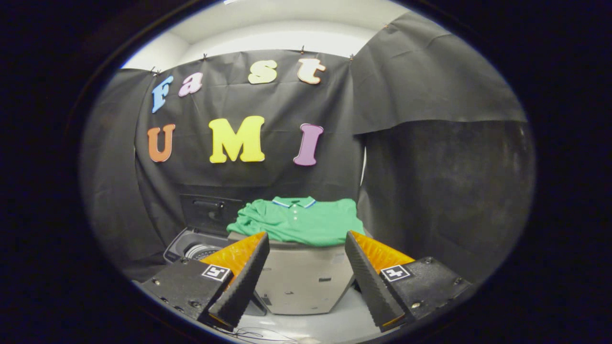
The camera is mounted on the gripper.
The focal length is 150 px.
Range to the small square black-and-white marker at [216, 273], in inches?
I'd estimate 2.3in.
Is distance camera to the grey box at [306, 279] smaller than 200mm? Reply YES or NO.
NO
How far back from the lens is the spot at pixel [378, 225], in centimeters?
78.5cm, roughly.
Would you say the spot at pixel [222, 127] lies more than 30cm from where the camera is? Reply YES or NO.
YES
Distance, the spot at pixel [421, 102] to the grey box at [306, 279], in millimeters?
~788mm
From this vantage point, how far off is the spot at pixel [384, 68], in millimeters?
Approximately 495mm.
